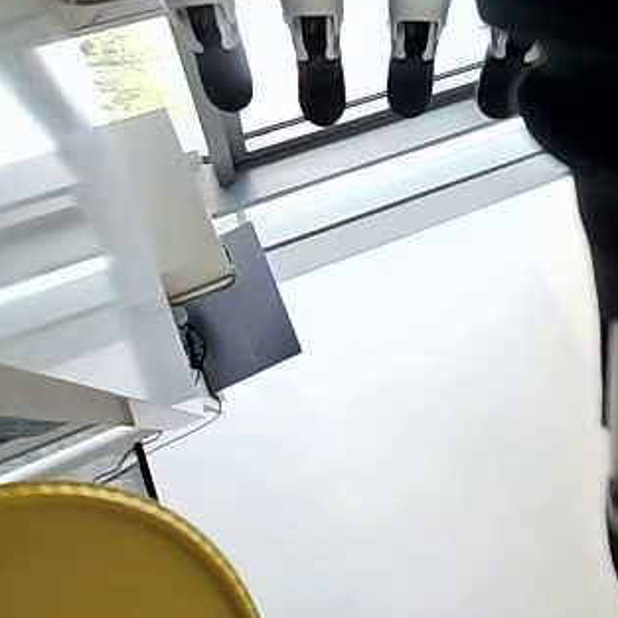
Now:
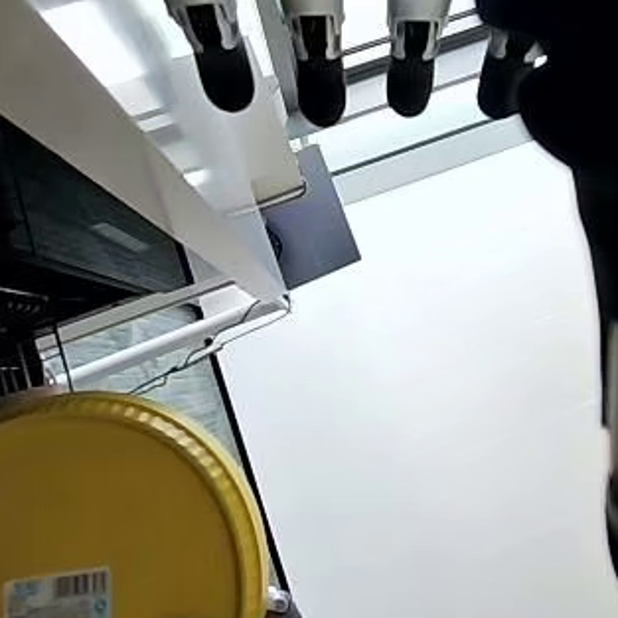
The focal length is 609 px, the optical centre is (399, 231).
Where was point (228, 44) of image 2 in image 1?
on the gripper
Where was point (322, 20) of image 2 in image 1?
on the gripper
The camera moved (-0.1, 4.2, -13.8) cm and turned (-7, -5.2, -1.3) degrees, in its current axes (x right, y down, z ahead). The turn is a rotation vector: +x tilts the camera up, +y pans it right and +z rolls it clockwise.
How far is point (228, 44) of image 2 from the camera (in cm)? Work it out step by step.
Match in image 1: it moves with the camera, so can't triangulate
Estimated depth ≈ 15.2 cm
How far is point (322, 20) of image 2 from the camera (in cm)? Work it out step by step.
Match in image 1: it moves with the camera, so can't triangulate
Estimated depth ≈ 14.9 cm
